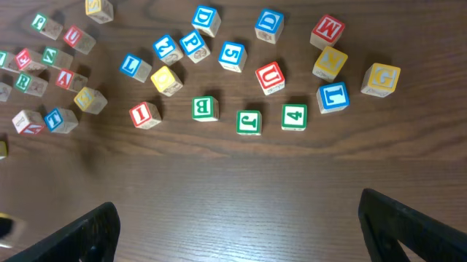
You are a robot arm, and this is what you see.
Prompt: Looking at the gripper camera image, is the yellow cube near (330, 62) narrower than 60 millimeters?
Response: Yep.

Prompt: Which way does the yellow cube near (330, 62) need to move, left or right, to be horizontally centred in the photo?
Response: Left.

